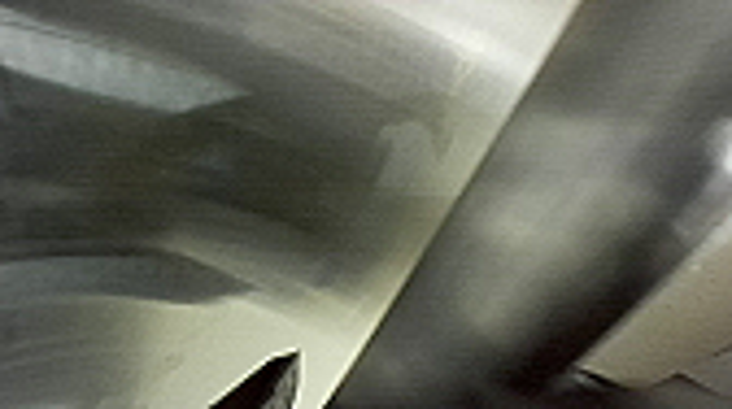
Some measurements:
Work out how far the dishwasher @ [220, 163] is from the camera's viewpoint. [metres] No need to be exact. 0.12
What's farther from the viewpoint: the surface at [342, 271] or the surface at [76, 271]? surface at [342, 271]
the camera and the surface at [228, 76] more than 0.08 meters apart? yes
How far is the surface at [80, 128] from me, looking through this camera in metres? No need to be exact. 0.10
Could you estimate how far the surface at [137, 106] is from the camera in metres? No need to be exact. 0.11
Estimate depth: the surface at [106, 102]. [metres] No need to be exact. 0.10
